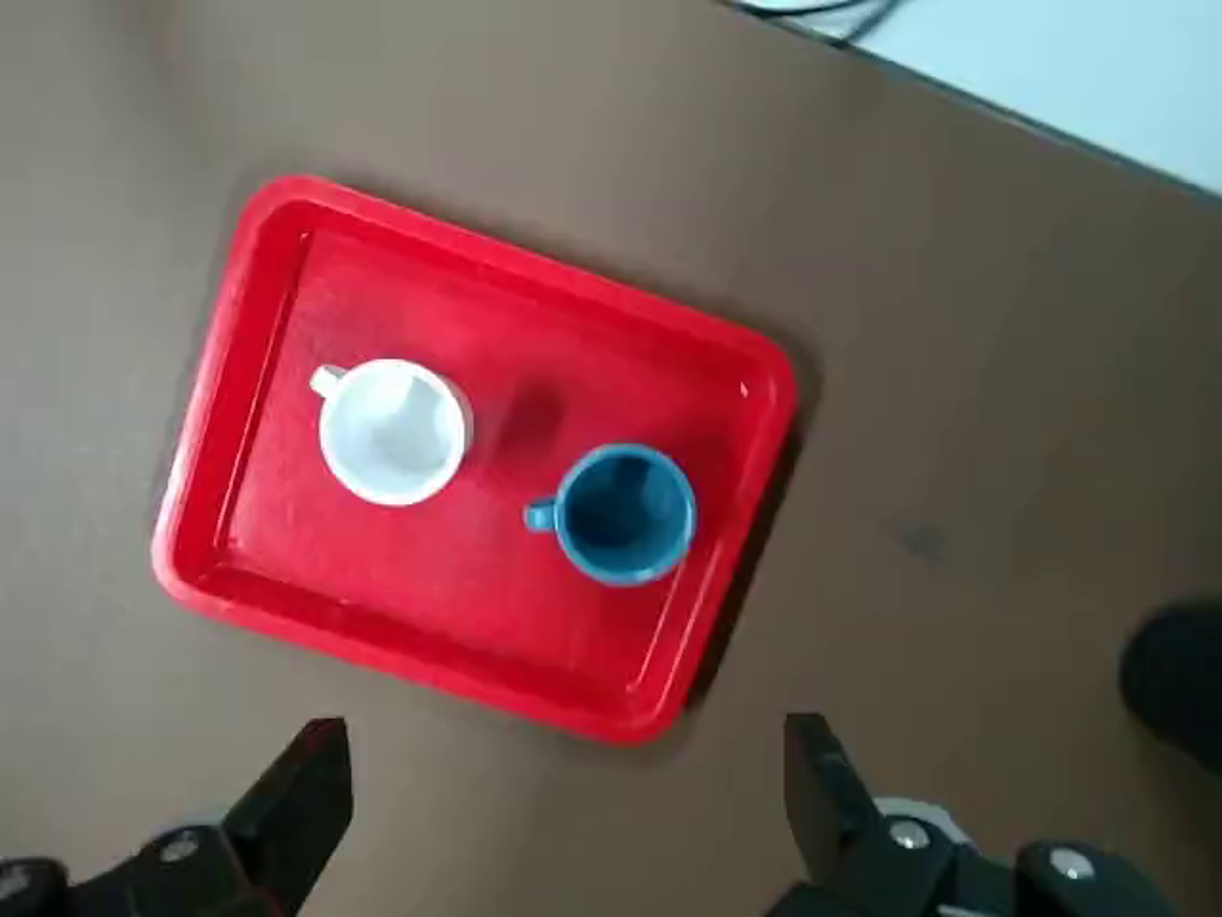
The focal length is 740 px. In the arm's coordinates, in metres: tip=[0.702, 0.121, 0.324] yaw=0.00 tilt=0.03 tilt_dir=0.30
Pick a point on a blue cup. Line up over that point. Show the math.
Blue cup: at (621, 511)
Going straight down, the gripper lands at: (587, 497)
Error right in the picture: about 0.021 m
Error up in the picture: about -0.009 m
Picture right, in the arm's axes = (cos(yaw), sin(yaw)) = (cos(0.00), sin(0.00)) = (1.000, 0.000)
Picture up, in the arm's axes = (-sin(yaw), cos(yaw)) = (0.000, 1.000)
Move = error right * picture right + error up * picture up = 0.021 * (1.000, 0.000) + (-0.009) * (0.000, 1.000) = (0.021, -0.009) m
Goal = tip + move = (0.702, 0.121) + (0.021, -0.009) = (0.723, 0.112) m
Distance to move = sqrt(0.021^2 + (-0.009)^2) = 0.023 m
Lined up to begin with (within 0.02 m)? 0.023 >= 0.02, so no
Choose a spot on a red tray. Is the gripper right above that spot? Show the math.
Red tray: at (440, 593)
Going straight down, the gripper lands at: (587, 497)
Error right in the picture: about -0.095 m
Error up in the picture: about -0.062 m
Picture right, in the arm's axes = (cos(yaw), sin(yaw)) = (cos(0.00), sin(0.00)) = (1.000, 0.000)
Picture up, in the arm's axes = (-sin(yaw), cos(yaw)) = (0.000, 1.000)
Move = error right * picture right + error up * picture up = -0.095 * (1.000, 0.000) + (-0.062) * (0.000, 1.000) = (-0.095, -0.062) m
Goal = tip + move = (0.702, 0.121) + (-0.095, -0.062) = (0.607, 0.059) m
Distance to move = sqrt((-0.095)^2 + (-0.062)^2) = 0.113 m
Lined up (within 0.02 m)? 0.113 >= 0.02, so no
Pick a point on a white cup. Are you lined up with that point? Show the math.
White cup: at (396, 421)
Going straight down, the gripper lands at: (587, 497)
Error right in the picture: about -0.114 m
Error up in the picture: about 0.049 m
Picture right, in the arm's axes = (cos(yaw), sin(yaw)) = (cos(0.00), sin(0.00)) = (1.000, 0.000)
Picture up, in the arm's axes = (-sin(yaw), cos(yaw)) = (0.000, 1.000)
Move = error right * picture right + error up * picture up = -0.114 * (1.000, 0.000) + 0.049 * (0.000, 1.000) = (-0.114, 0.049) m
Goal = tip + move = (0.702, 0.121) + (-0.114, 0.049) = (0.588, 0.170) m
Distance to move = sqrt((-0.114)^2 + 0.049^2) = 0.124 m
Lined up (within 0.02 m)? 0.124 >= 0.02, so no
